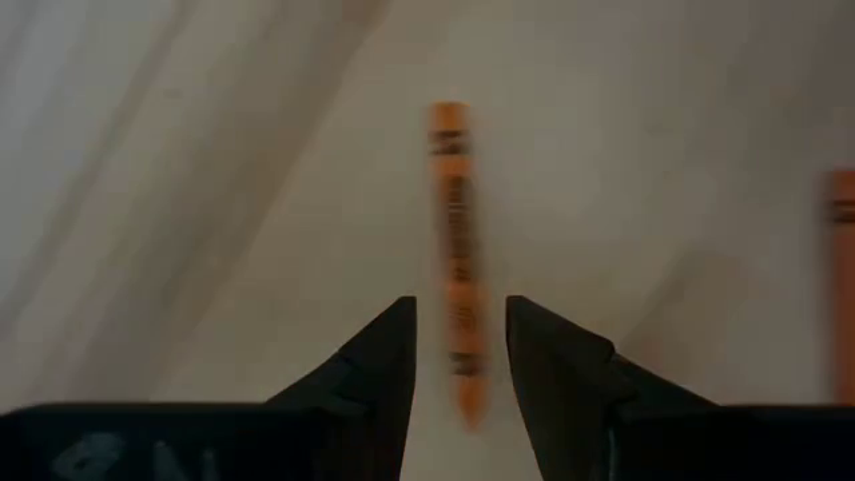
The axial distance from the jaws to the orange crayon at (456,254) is 0.9 inches.
